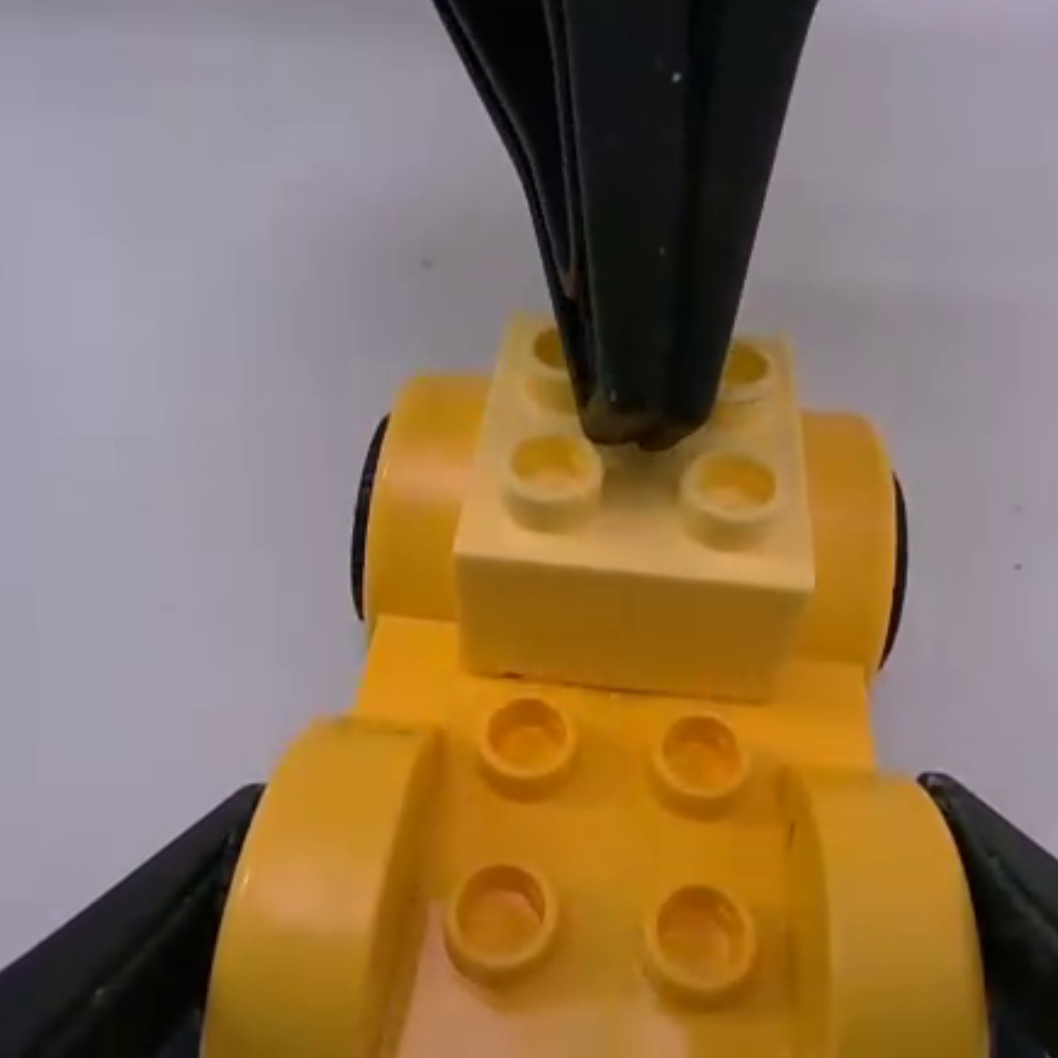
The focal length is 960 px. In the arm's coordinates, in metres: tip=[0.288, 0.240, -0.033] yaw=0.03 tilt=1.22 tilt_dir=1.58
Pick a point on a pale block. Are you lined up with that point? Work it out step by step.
Pale block: at (631, 606)
Going straight down, the gripper lands at: (591, 834)
Error right in the picture ≈ 0.002 m
Error up in the picture ≈ 0.012 m
Picture right, in the arm's axes = (cos(yaw), sin(yaw)) = (cos(0.03), sin(0.03)) = (1.000, 0.030)
Picture up, in the arm's axes = (-sin(yaw), cos(yaw)) = (-0.030, 1.000)
Move = error right × picture right + error up × picture up = 0.002 × (1.000, 0.030) + 0.012 × (-0.030, 1.000) = (0.002, 0.012) m
New position = tip + move = (0.288, 0.240) + (0.002, 0.012) = (0.290, 0.252) m
Length of the move = √(0.002² + 0.012²) = 0.012 m
Lined up (within 0.02 m)? 0.012 < 0.02, so yes
